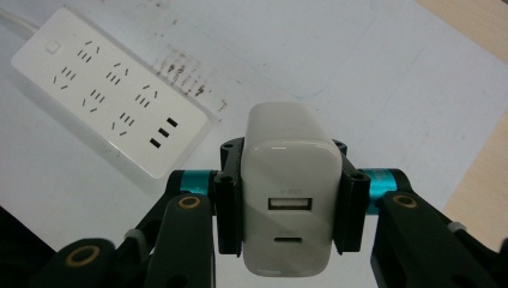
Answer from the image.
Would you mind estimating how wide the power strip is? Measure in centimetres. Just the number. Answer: 8.5
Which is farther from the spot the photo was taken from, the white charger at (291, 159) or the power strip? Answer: power strip
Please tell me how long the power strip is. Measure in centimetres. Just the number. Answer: 21.6
